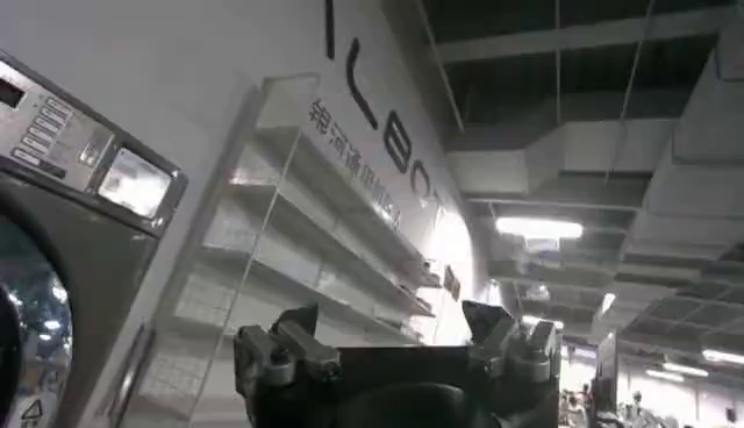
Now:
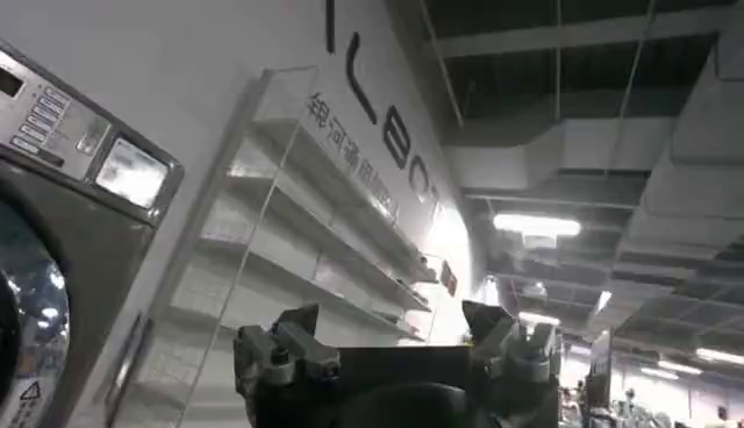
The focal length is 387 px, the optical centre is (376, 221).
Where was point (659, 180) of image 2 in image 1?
[662, 181]
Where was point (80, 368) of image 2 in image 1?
[84, 383]
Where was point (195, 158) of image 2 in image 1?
[198, 166]
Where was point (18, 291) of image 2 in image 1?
[19, 304]
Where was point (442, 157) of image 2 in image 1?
[443, 161]
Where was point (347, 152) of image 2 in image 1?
[348, 158]
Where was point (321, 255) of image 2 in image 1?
[324, 262]
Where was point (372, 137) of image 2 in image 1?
[373, 143]
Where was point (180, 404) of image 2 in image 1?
[184, 415]
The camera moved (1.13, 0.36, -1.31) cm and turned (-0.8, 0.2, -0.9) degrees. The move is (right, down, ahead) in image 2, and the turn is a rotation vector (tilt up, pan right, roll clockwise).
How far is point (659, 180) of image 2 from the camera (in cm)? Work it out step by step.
In image 1: (662, 181)
Lens distortion: small
With the camera's turn undone = (662, 181) rotated by (0.8, -0.2, 0.9) degrees = (661, 180)
Disparity in x = 661 - 659 = 2 px, too small to triangulate
Estimated depth ~ 466.9 cm
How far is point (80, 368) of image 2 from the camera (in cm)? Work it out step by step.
In image 1: (84, 383)
Lens distortion: small
With the camera's turn undone = (84, 383) rotated by (0.8, -0.2, 0.9) degrees = (81, 373)
Disparity in y = 373 - 368 = 5 px, too small to triangulate
Estimated depth ~ 62.8 cm
